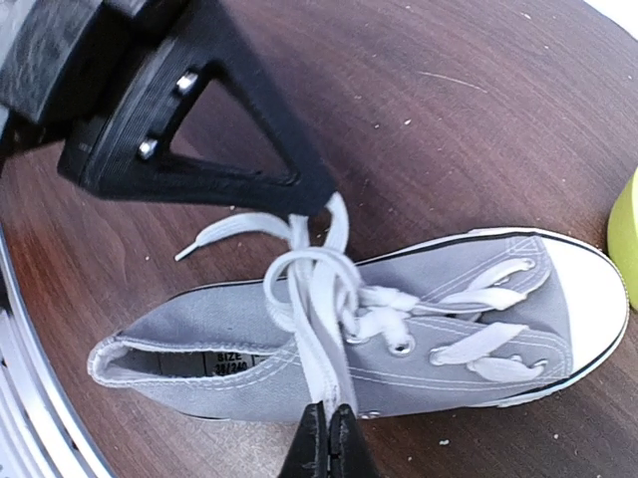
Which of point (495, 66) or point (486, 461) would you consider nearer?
point (486, 461)

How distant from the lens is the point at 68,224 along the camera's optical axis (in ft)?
0.65

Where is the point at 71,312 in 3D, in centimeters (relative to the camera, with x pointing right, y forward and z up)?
(-16.5, 17.5, -4.9)

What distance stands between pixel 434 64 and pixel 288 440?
0.27 meters

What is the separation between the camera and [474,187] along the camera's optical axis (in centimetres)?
19.4

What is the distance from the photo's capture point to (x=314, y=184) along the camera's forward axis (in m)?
0.11

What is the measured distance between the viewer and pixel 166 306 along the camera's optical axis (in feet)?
0.46

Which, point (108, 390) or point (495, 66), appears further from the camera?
point (495, 66)

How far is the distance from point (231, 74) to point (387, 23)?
23.5cm

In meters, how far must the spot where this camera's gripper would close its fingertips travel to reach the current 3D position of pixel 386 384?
0.03

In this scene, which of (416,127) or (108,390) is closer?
(108,390)

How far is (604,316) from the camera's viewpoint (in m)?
0.11

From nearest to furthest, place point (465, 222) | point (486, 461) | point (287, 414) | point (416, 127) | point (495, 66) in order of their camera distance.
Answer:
point (287, 414), point (486, 461), point (465, 222), point (416, 127), point (495, 66)

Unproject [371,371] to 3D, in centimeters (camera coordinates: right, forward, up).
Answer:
(1.6, 11.0, -4.7)

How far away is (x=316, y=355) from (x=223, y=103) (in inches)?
7.70

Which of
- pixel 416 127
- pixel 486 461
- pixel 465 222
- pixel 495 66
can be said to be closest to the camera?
pixel 486 461

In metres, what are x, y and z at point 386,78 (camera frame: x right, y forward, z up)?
(0.046, 0.227, 0.117)

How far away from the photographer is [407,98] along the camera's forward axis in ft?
0.72

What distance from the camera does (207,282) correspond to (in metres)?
0.18

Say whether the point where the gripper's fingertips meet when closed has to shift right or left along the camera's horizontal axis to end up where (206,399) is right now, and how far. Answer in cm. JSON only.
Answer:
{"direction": "left", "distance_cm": 4.6}

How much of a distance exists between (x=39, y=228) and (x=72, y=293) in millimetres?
71

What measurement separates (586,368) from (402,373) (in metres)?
0.09

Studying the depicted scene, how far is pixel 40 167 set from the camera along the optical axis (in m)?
0.22

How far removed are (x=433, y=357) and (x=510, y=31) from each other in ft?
1.04

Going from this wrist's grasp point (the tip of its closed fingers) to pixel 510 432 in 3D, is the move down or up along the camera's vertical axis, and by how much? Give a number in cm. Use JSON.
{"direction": "down", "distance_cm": 5.2}

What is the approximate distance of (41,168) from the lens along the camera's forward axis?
0.713 feet

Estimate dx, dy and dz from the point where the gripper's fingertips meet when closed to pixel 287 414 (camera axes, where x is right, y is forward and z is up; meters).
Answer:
(-0.015, 0.019, -0.010)
